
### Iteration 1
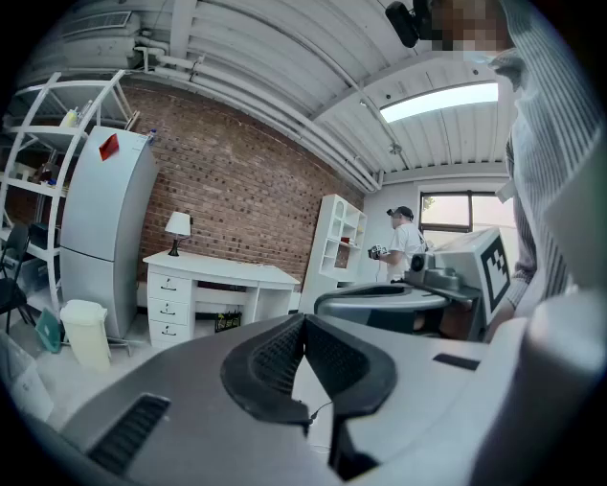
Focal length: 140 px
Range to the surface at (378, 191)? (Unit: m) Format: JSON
{"estimate_m": 2.86}

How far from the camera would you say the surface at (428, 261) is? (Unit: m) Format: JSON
{"estimate_m": 0.13}

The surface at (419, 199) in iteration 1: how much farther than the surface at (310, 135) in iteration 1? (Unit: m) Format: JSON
{"estimate_m": 0.56}


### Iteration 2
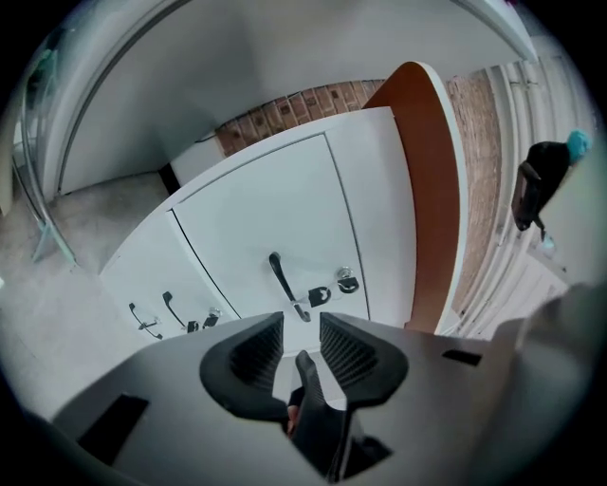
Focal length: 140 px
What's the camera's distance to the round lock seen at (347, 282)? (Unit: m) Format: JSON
{"estimate_m": 0.15}

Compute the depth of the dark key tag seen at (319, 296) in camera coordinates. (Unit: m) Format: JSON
{"estimate_m": 0.15}

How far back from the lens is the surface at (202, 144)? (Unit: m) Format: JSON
{"estimate_m": 0.49}


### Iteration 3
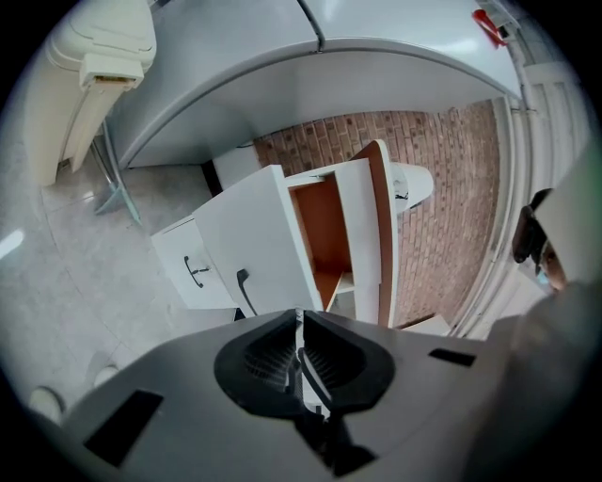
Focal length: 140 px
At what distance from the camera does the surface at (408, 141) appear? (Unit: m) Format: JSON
{"estimate_m": 0.66}

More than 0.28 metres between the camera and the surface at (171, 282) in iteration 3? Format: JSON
{"estimate": true}

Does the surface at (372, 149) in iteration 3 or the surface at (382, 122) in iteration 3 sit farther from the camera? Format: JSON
{"estimate": "surface at (382, 122) in iteration 3"}


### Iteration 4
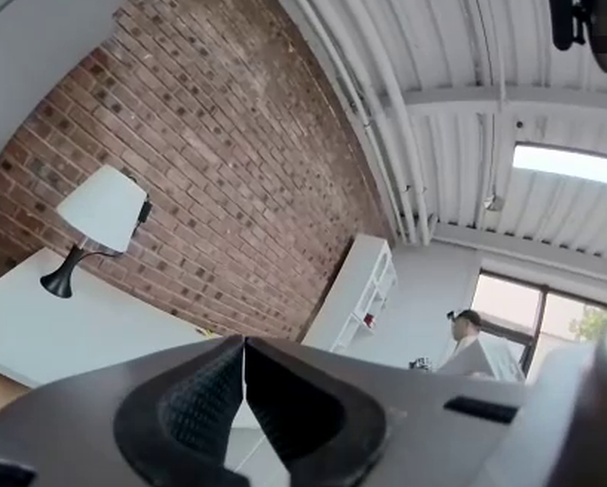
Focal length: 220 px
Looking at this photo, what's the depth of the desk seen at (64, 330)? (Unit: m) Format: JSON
{"estimate_m": 0.30}

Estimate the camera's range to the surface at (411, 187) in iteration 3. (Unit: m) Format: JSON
{"estimate_m": 0.43}

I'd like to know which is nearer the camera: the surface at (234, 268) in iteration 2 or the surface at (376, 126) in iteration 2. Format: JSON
{"estimate": "surface at (376, 126) in iteration 2"}

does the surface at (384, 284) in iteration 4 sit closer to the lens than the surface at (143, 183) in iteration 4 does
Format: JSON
{"estimate": false}

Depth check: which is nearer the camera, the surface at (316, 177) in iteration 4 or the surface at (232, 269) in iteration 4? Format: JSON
{"estimate": "surface at (232, 269) in iteration 4"}

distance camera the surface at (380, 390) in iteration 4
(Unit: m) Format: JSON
{"estimate_m": 0.07}

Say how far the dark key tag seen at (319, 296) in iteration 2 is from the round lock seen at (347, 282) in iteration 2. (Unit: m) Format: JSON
{"estimate_m": 0.03}

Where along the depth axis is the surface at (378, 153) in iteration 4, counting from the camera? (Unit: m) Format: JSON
{"estimate_m": 1.95}

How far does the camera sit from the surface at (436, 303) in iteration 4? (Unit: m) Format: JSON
{"estimate_m": 2.65}

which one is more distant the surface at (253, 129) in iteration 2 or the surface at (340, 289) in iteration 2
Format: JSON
{"estimate": "surface at (253, 129) in iteration 2"}

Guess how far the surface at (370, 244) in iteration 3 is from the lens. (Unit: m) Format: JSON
{"estimate_m": 0.33}

